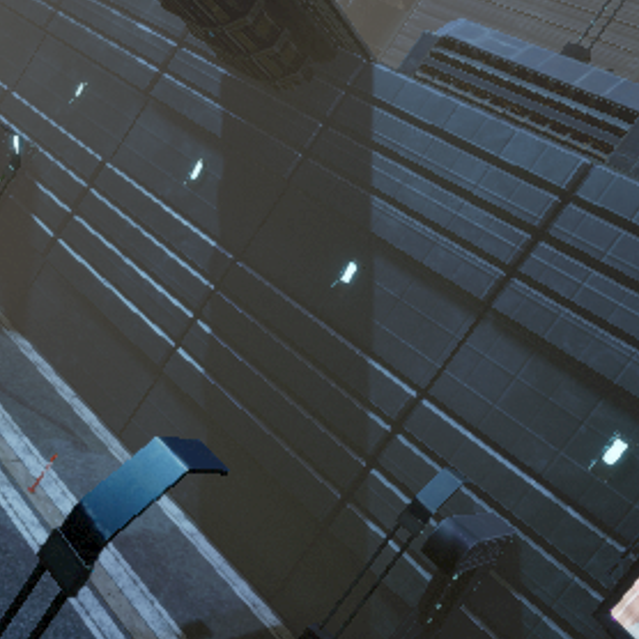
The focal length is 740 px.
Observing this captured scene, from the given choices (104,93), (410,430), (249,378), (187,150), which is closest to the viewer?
(410,430)

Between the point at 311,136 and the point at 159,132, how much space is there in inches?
204

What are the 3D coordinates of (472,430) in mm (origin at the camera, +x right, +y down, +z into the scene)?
(3077, 2318, 16391)

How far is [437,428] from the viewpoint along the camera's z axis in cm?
1624

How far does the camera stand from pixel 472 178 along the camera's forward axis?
55.8 feet

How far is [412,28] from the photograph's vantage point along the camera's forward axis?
31.1m

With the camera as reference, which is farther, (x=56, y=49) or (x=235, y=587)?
(x=56, y=49)

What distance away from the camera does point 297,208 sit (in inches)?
743

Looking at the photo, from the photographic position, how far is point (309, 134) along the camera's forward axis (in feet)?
62.0

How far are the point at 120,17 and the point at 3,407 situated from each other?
13269 mm

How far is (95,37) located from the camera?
22.9m

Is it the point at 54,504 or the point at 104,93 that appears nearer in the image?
the point at 54,504

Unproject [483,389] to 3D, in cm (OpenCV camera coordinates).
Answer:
(329, 143, 1626)

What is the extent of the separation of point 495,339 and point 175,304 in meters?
8.22

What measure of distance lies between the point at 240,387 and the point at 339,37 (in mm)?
9342

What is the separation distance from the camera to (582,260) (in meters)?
16.0

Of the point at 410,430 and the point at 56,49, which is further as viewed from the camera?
the point at 56,49

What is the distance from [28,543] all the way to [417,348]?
29.9 feet

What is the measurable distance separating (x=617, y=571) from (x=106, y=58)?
63.5 ft

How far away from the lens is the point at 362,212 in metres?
17.9

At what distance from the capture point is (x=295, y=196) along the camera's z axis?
62.2 feet

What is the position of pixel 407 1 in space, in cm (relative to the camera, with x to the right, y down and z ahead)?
(406, -1559, 3646)

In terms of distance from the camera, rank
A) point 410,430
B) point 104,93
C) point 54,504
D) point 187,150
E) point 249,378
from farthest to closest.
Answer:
point 104,93, point 187,150, point 249,378, point 410,430, point 54,504
